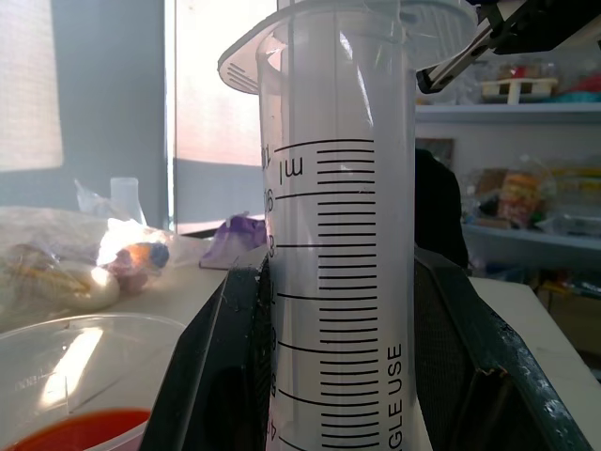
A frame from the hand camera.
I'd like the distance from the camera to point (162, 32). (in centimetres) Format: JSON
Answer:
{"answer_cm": 97.5}
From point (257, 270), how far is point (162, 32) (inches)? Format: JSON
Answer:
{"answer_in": 43.0}
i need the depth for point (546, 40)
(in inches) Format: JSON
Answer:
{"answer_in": 5.5}
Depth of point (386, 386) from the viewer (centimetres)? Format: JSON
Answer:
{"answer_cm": 8.1}
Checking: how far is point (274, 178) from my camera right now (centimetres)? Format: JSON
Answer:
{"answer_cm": 8.5}
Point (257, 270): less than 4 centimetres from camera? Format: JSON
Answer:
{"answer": false}
